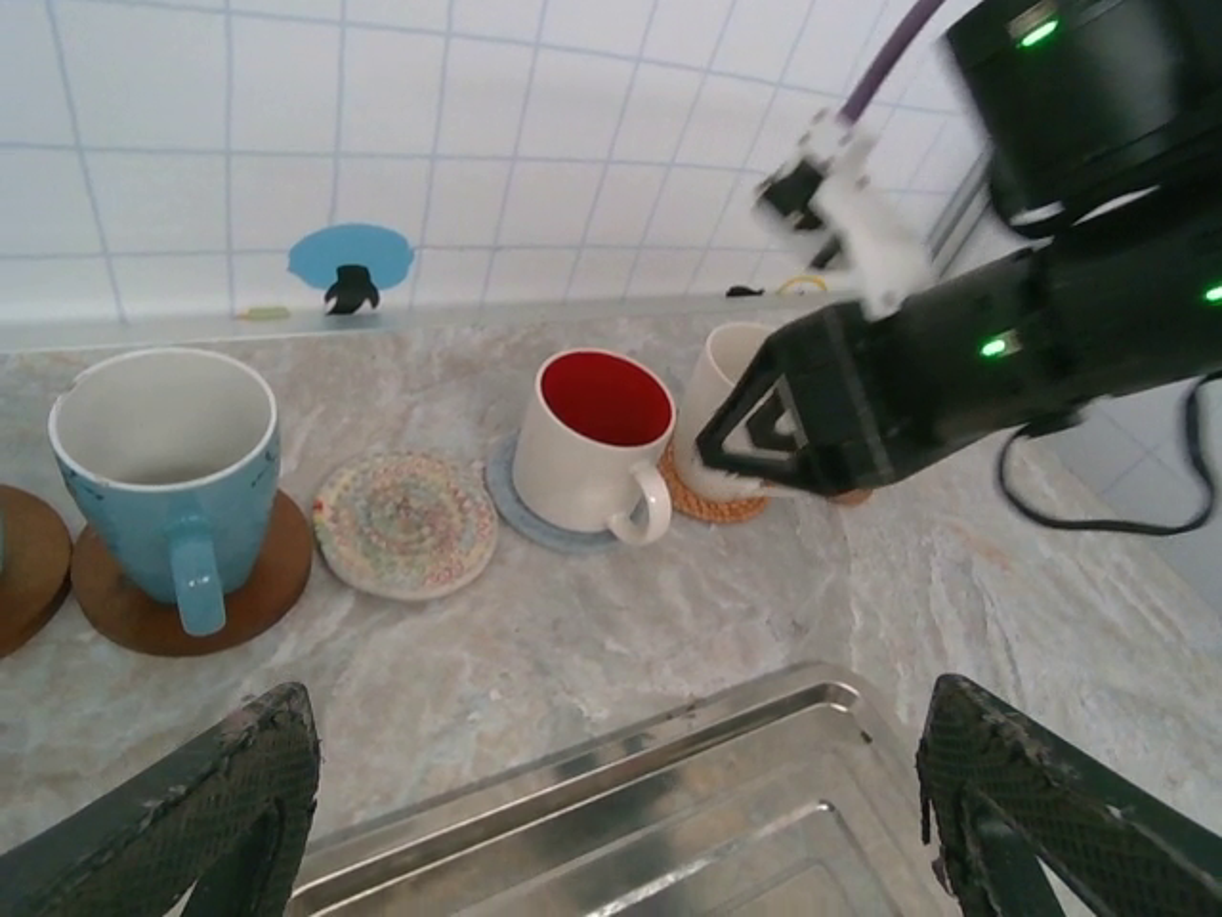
- When the blue mug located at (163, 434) is moved to the grey coaster located at (499, 472), does it go right or left in the photo?
= right
- When the grey coaster located at (499, 472) is moved to the round wooden coaster located at (739, 511), does it go right or left in the photo?
= right
- Can you confirm whether the blue mug is narrower than 20 cm?
= Yes.
- To end up at the cup, should the blue mug be nudged left or right?
= right
- Is the cup too wide to be grasped by fingers that can open only to 4.6 cm?
= Yes.
- The grey coaster located at (499, 472) is where the brown coaster located at (146, 625) has to end up. Which way does it move, left or right?
= right
